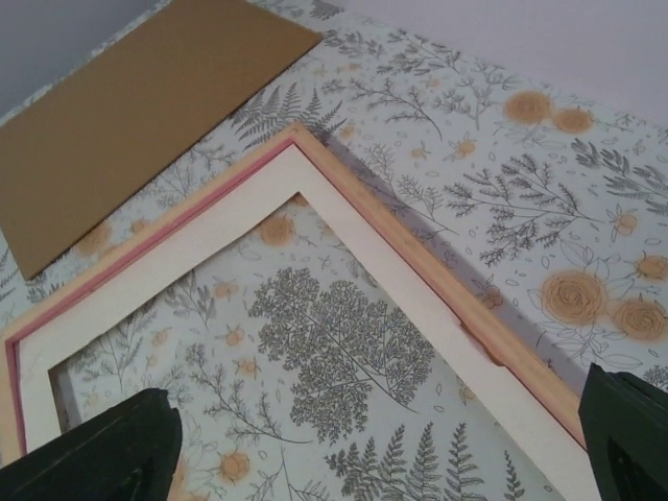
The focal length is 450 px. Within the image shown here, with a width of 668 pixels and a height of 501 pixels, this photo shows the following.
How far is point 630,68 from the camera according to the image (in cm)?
31.3

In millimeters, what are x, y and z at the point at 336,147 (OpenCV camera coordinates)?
(3, -97, 424)

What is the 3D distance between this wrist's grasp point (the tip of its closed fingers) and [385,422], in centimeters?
20.5

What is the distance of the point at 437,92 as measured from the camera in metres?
0.420

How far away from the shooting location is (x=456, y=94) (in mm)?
411

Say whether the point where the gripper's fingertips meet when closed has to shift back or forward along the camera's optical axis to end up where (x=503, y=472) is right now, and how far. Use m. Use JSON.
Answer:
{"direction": "forward", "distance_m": 0.153}

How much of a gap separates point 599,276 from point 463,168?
0.136m

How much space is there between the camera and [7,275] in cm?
48.3

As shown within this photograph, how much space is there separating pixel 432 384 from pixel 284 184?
22.4 cm

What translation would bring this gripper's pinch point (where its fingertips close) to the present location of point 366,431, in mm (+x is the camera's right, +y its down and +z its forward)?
(12, 81, 190)

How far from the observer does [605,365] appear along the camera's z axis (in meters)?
0.257

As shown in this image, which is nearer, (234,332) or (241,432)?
(241,432)

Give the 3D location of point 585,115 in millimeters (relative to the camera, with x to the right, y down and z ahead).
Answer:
(207, -111, 353)

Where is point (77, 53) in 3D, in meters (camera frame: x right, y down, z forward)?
(-0.391, -0.301, 0.716)

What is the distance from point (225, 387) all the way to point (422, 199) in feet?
0.687

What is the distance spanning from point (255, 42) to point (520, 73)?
1.070ft

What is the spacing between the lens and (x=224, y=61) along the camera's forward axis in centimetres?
55.9

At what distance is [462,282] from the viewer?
314mm

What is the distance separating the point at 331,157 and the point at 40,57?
1.846 feet

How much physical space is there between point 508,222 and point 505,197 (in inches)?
0.92

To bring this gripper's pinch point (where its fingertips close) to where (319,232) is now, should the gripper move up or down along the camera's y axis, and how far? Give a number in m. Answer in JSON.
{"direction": "up", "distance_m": 0.050}

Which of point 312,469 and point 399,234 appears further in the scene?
point 399,234

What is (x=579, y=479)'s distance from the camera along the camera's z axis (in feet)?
0.764

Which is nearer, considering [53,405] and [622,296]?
[622,296]

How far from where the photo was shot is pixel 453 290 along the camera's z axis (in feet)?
0.966

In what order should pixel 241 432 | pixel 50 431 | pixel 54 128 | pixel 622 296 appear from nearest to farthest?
pixel 622 296
pixel 241 432
pixel 50 431
pixel 54 128

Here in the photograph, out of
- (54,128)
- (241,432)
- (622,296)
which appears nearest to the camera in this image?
(622,296)
